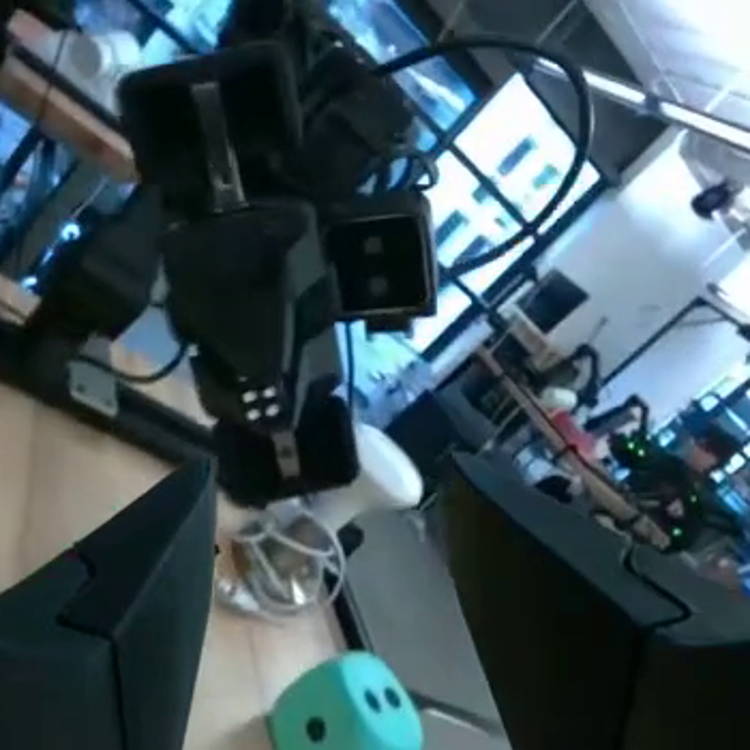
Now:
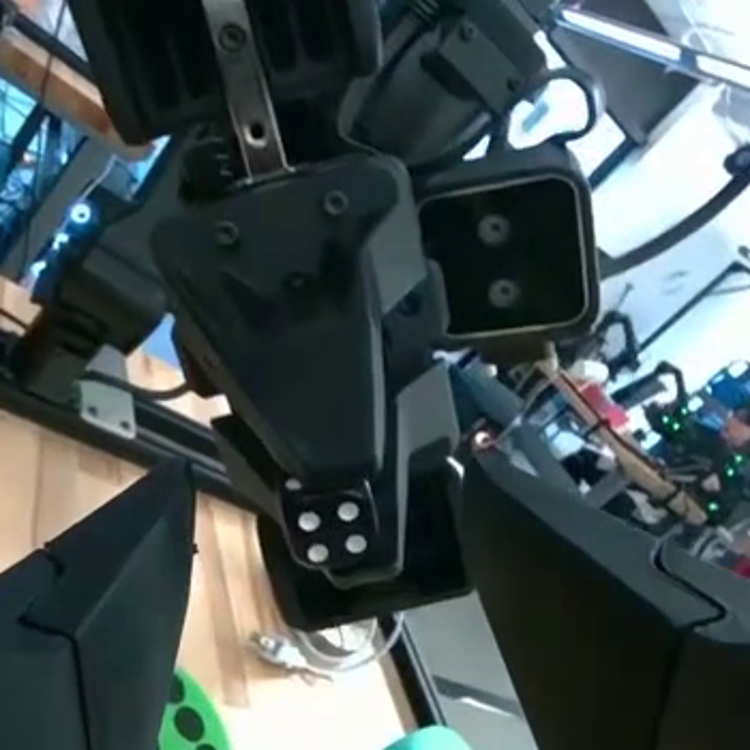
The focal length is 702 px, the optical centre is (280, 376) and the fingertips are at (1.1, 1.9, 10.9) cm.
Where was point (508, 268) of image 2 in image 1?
[382, 270]
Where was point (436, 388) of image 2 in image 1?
[330, 345]
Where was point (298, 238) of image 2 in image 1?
[246, 249]
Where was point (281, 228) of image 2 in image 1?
[236, 242]
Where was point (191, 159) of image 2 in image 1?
[180, 194]
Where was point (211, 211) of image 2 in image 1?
[193, 229]
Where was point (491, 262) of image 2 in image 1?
[371, 265]
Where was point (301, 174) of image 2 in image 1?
[251, 208]
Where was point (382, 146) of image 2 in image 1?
[304, 178]
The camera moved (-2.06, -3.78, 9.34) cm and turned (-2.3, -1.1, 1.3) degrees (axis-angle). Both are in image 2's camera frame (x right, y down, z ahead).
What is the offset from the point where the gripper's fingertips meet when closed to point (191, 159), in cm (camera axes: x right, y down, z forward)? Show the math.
In image 1: (180, 194)
Lens distortion: small
With the camera's turn undone = (180, 194) rotated by (2.3, 1.1, -1.3) degrees = (188, 166)
Disparity in y = 166 - 159 = 7 px, too small to triangulate
Estimated depth ≈ 16.6 cm
Right of the camera = (x - centre x) × depth / focal length = (191 - 280) × 16.6 / 702 = -2.1 cm
Down from the camera = (y - centre y) × depth / focal length = (159 - 376) × 16.6 / 702 = -5.1 cm
Offset = (right, down, depth) - fingertips = (-2.1, -5.1, 16.6) - (1.1, 1.9, 10.9) = (-3.2, -7.0, 5.7) cm
Between the fingers? no
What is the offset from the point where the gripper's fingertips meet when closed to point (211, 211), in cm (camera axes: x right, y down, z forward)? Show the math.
In image 1: (193, 229)
Lens distortion: small
With the camera's turn undone = (193, 229) rotated by (2.3, 1.1, -1.3) degrees = (202, 202)
Disparity in x = 202 - 211 = -9 px, too small to triangulate
Estimated depth ≈ 15.0 cm
Right of the camera = (x - centre x) × depth / focal length = (211 - 280) × 15.0 / 702 = -1.5 cm
Down from the camera = (y - centre y) × depth / focal length = (211 - 376) × 15.0 / 702 = -3.5 cm
Offset = (right, down, depth) - fingertips = (-1.5, -3.5, 15.0) - (1.1, 1.9, 10.9) = (-2.6, -5.4, 4.1) cm
Between the fingers? no
